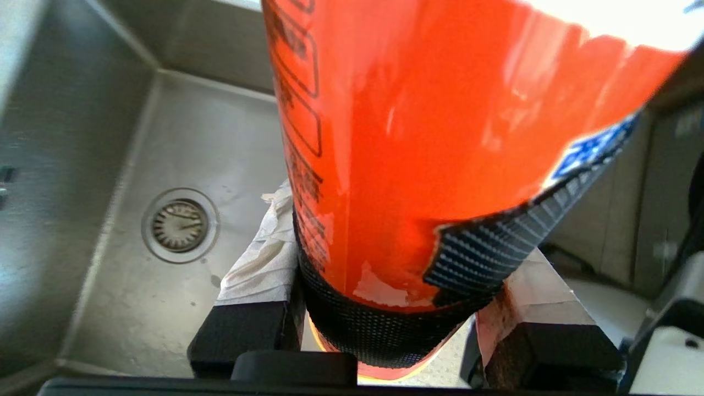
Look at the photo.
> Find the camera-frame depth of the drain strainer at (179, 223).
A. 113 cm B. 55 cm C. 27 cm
B. 55 cm
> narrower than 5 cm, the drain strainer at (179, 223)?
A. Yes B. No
B. No
